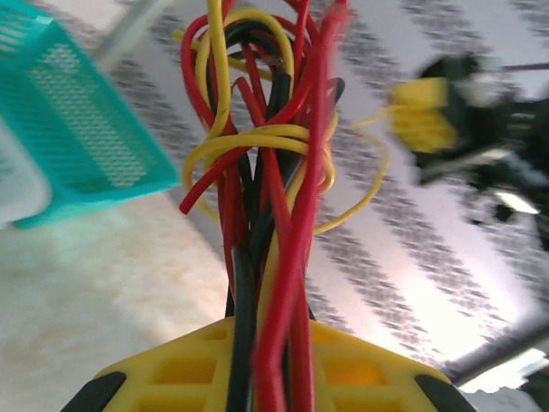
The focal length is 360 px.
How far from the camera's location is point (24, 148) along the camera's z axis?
12.73 inches

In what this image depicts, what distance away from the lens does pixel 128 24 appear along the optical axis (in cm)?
73.1

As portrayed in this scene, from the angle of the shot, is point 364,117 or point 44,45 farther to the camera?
point 364,117

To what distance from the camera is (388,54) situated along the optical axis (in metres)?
0.68

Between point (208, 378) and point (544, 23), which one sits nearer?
point (208, 378)

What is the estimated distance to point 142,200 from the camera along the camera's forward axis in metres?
0.64

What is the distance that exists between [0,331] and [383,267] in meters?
0.64

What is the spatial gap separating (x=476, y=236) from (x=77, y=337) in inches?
27.37

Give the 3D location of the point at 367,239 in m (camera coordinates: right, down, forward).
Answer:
(0.193, 0.068, 0.742)

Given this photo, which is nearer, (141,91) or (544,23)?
(544,23)

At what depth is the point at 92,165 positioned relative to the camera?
563 mm

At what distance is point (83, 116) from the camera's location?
570mm

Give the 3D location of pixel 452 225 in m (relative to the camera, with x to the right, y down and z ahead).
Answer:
(0.351, 0.039, 0.708)

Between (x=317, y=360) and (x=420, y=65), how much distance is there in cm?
71.8

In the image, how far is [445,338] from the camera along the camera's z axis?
747mm

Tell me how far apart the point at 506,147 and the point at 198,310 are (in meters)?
0.47

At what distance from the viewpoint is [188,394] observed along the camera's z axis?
59mm
